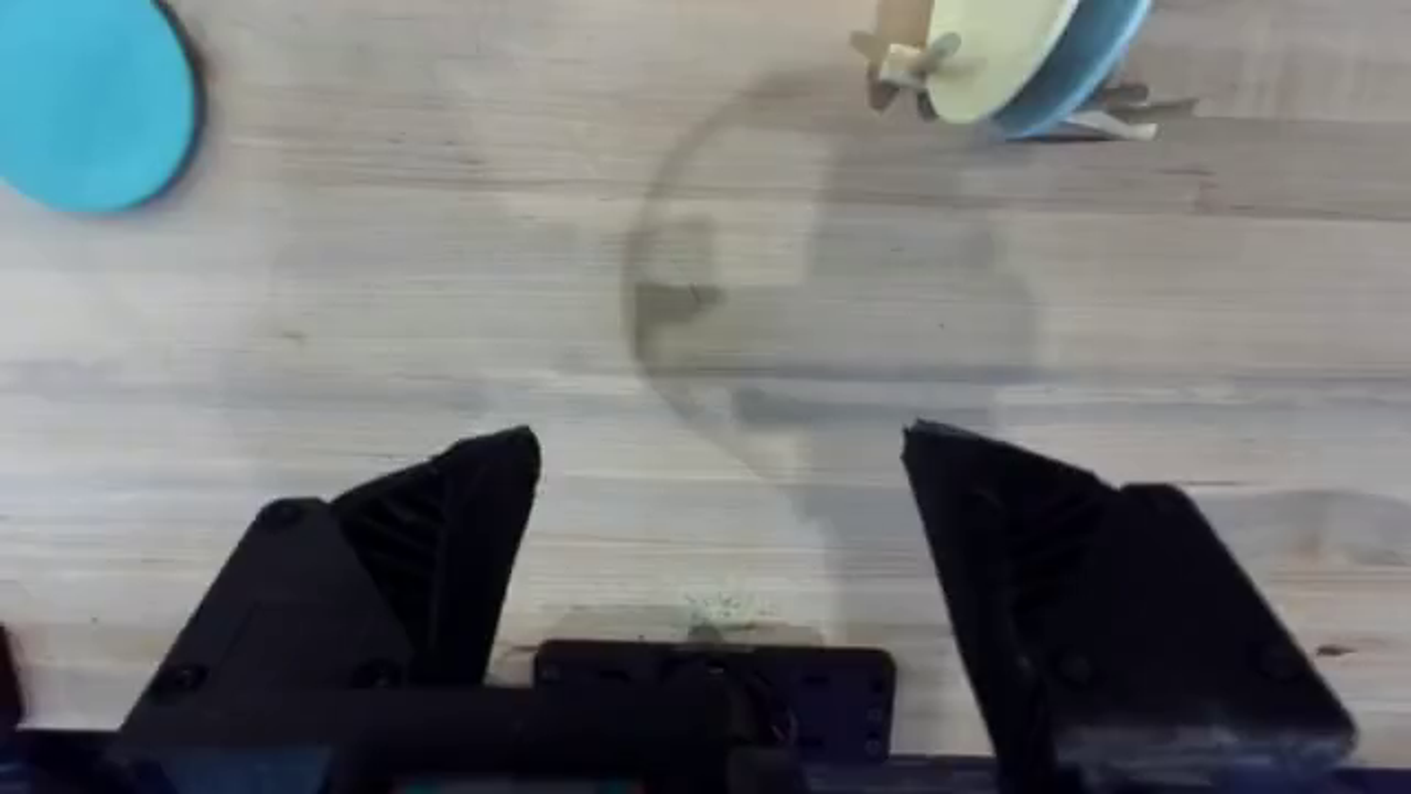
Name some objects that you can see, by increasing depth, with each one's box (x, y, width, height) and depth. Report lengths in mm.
- blue plate: [992, 0, 159, 139]; 272 mm
- yellow plate: [928, 0, 150, 124]; 295 mm
- turquoise round plate: [0, 0, 198, 212]; 372 mm

